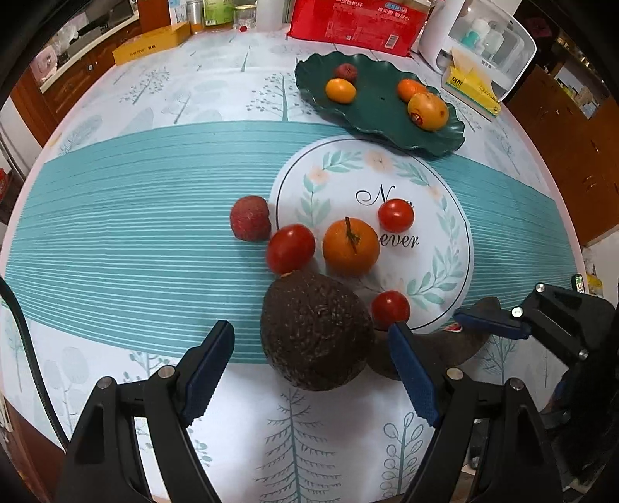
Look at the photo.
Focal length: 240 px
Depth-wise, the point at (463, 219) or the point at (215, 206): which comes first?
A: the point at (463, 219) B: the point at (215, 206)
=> B
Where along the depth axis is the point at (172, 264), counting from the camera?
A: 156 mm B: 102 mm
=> A
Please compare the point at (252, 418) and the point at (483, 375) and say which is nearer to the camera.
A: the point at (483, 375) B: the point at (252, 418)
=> B
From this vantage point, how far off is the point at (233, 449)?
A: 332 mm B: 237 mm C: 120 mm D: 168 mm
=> C
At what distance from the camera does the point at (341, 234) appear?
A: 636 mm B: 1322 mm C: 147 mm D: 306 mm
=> C
